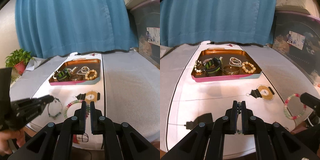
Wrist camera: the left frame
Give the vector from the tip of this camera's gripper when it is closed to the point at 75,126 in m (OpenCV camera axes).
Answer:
(-0.019, 0.006, -0.060)

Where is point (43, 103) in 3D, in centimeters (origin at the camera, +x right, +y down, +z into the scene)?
(-9.1, 5.6, 16.7)

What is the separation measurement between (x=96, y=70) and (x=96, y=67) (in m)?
0.039

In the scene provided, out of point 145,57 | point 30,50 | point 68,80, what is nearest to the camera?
point 68,80

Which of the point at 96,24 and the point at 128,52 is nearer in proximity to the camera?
the point at 96,24

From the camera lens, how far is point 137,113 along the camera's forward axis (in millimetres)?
142

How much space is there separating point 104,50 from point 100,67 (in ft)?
0.891

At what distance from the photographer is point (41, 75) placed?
49.3 centimetres

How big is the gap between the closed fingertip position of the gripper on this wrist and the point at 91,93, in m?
0.128

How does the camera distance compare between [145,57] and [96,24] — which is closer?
[145,57]

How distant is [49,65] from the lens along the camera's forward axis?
649 mm

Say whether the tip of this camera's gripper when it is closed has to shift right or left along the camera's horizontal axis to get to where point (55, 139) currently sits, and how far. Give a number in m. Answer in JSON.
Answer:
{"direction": "left", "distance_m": 0.039}

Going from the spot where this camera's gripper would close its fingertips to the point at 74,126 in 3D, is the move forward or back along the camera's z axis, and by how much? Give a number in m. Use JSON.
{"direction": "back", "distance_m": 0.060}

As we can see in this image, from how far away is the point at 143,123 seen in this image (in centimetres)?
11.4

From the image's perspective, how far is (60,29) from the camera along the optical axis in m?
0.578

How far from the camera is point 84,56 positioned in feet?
2.051

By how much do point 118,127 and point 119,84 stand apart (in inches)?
8.94

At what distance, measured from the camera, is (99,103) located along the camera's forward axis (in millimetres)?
211

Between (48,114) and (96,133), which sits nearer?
(96,133)

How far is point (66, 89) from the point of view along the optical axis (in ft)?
0.978

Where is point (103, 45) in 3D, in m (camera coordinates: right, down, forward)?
(0.184, -0.275, 0.535)

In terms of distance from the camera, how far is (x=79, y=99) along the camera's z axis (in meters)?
0.243

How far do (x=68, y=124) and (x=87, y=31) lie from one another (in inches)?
25.56

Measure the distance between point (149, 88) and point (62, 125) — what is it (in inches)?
11.75

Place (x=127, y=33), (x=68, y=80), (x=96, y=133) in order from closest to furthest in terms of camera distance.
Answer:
1. (x=96, y=133)
2. (x=68, y=80)
3. (x=127, y=33)

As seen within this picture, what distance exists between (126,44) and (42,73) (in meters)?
0.719

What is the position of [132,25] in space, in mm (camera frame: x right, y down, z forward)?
(444, -494, 418)
